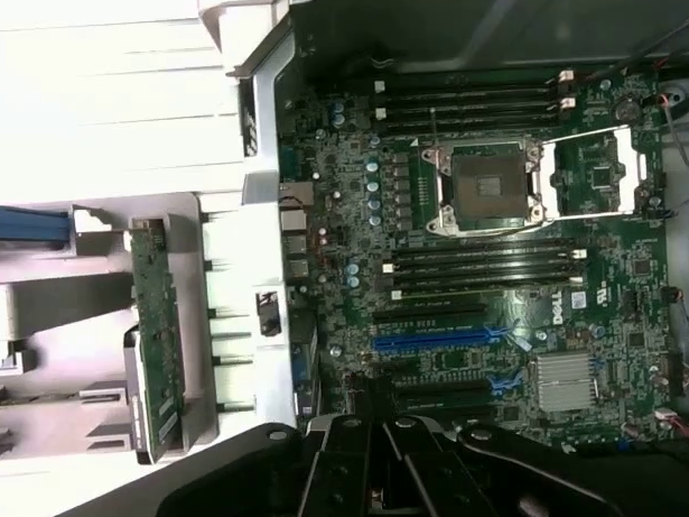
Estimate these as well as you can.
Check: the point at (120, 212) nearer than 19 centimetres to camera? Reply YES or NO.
NO

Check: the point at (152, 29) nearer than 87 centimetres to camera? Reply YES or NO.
YES

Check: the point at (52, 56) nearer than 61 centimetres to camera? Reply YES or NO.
YES

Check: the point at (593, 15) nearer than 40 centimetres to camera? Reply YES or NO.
YES

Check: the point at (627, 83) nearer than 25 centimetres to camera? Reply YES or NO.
NO

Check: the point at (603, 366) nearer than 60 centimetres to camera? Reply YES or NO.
YES

